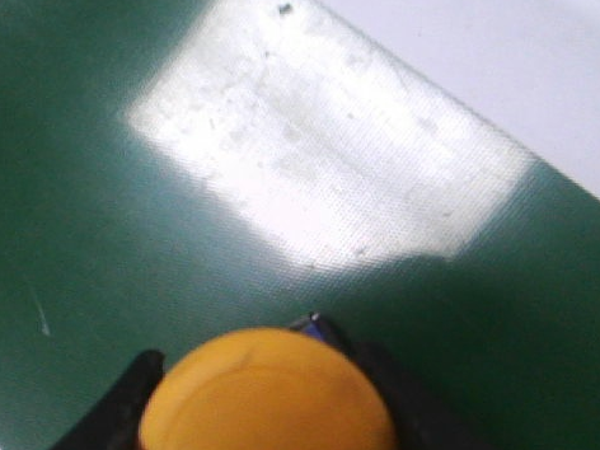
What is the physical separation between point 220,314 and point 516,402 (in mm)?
74

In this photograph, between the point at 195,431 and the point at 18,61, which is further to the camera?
the point at 18,61

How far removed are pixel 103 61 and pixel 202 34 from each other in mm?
28

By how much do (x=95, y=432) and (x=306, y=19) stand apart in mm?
118

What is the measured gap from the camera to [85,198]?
166mm

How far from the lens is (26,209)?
0.549 ft

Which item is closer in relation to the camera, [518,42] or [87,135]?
[87,135]

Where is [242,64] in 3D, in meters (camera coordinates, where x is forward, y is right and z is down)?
(0.164, -0.015, -0.043)

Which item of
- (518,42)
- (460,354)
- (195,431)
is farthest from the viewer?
(518,42)

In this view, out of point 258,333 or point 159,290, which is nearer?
point 258,333

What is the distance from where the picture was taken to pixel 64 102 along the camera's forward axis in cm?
16.9

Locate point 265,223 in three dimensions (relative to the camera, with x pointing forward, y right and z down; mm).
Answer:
(160, -9, 0)

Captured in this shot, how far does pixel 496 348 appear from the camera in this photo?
0.151 m

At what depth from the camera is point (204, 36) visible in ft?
0.545

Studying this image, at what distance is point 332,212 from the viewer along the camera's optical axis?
0.158 meters

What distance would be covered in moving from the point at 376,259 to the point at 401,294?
10mm

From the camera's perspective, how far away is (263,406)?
8.5cm

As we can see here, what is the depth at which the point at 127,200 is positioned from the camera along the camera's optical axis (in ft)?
0.540

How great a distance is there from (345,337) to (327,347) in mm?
58

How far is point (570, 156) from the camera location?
0.727ft

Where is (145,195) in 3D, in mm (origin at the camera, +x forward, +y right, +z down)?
(164, -41, -8)

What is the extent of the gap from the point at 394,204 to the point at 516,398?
0.054 meters

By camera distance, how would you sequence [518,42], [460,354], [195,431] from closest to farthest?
1. [195,431]
2. [460,354]
3. [518,42]
